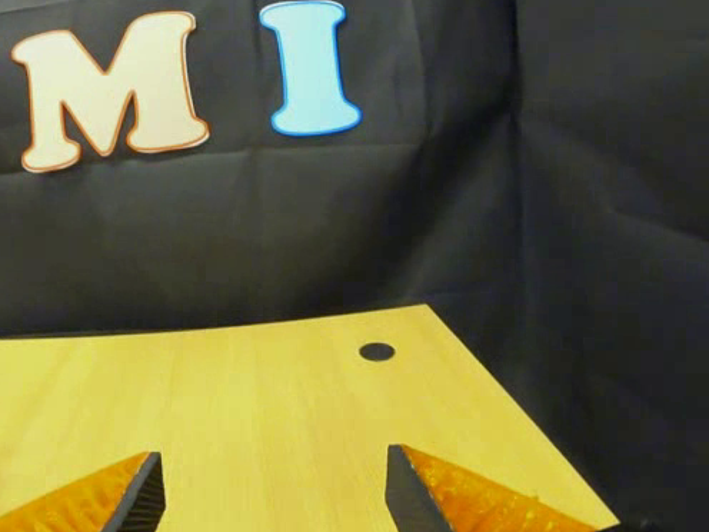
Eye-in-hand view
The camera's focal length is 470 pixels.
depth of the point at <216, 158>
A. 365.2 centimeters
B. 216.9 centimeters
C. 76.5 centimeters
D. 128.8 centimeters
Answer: C
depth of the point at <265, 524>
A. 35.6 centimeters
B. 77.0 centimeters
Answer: A
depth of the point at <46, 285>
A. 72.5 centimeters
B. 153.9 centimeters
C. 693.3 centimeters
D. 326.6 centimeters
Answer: A
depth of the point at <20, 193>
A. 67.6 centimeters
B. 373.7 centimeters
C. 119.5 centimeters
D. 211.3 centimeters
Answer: A
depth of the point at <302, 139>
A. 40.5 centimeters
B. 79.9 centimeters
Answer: B
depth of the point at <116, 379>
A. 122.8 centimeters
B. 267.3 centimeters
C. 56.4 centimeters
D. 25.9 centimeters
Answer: C
